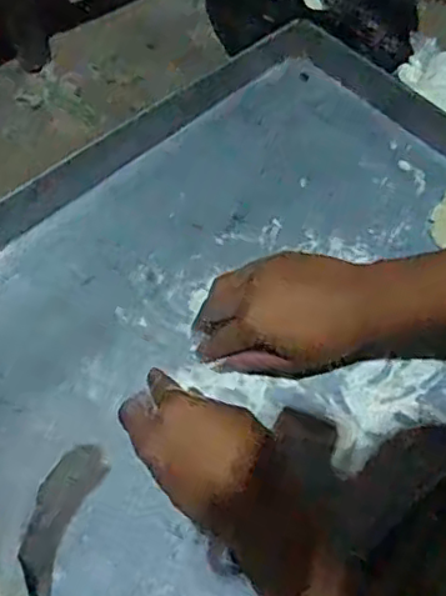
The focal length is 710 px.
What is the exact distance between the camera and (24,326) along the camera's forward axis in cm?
62.3

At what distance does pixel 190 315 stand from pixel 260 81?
0.913 ft

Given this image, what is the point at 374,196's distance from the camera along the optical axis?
0.67 metres

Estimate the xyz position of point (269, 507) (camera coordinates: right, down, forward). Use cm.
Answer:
(3.1, 13.7, 49.9)

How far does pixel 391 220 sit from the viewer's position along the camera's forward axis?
2.127 ft

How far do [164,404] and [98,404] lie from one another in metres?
0.11

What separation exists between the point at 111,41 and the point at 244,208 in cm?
28.7

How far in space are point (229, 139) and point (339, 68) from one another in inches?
5.53

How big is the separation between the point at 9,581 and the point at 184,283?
0.26 meters

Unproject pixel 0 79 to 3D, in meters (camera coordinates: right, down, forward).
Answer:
(-0.256, -0.252, 0.794)

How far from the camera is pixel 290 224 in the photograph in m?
0.65

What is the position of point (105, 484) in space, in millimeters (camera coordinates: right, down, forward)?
(-86, 133, 546)

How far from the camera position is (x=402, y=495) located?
513 mm

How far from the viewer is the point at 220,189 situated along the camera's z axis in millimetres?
675

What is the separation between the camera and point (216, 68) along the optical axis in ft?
2.43

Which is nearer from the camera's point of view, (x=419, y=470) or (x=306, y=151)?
(x=419, y=470)

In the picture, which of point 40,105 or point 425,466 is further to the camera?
point 40,105

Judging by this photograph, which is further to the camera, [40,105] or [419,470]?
[40,105]

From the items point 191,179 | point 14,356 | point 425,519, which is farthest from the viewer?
point 191,179

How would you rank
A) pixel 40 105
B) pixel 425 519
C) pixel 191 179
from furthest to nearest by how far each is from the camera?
pixel 40 105, pixel 191 179, pixel 425 519

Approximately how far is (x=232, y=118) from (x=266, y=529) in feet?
1.35

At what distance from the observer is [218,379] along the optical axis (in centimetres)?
58.1

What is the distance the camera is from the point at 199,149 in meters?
0.71
